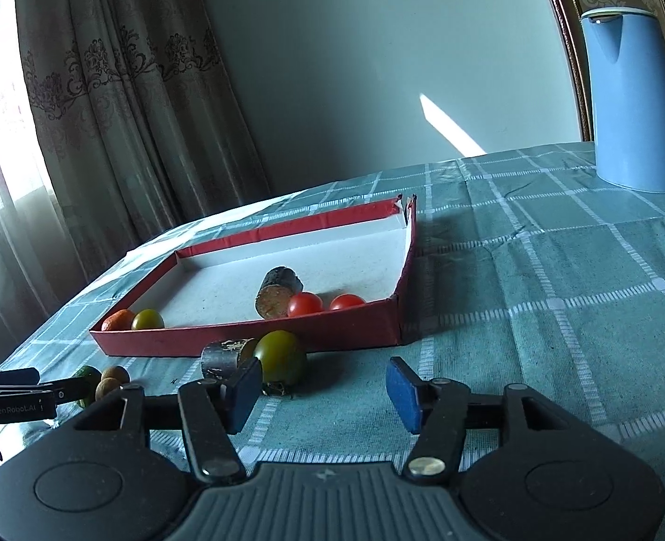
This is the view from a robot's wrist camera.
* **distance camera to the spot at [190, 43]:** 44 inches
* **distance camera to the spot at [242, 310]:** 12 inches
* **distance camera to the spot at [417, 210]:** 16 inches
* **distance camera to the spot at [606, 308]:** 7 inches
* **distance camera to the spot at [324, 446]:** 6 inches
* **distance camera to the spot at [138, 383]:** 10 inches
